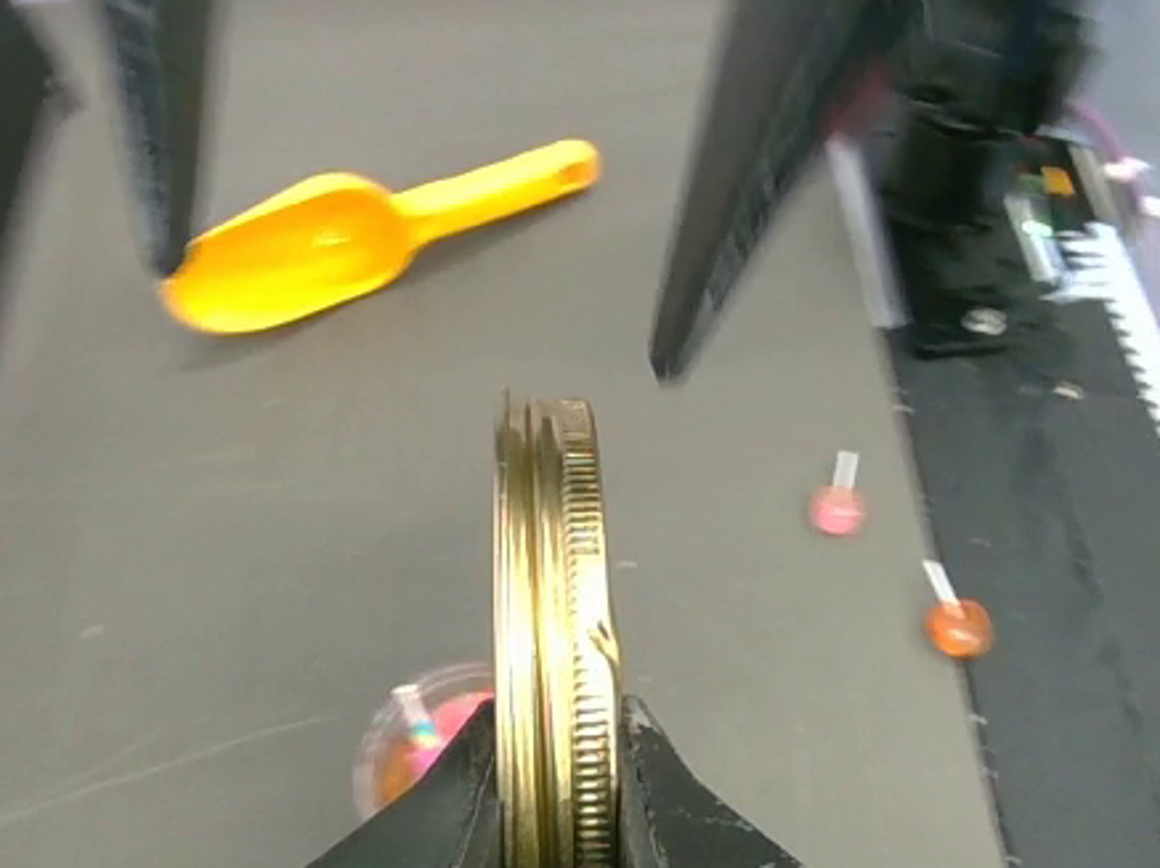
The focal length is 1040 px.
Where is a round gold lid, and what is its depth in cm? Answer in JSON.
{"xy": [556, 641], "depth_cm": 10.5}
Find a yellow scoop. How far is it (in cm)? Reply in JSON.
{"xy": [333, 240], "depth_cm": 52.3}
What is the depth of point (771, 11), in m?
0.149
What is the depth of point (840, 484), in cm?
46.9
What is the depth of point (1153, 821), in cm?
38.9
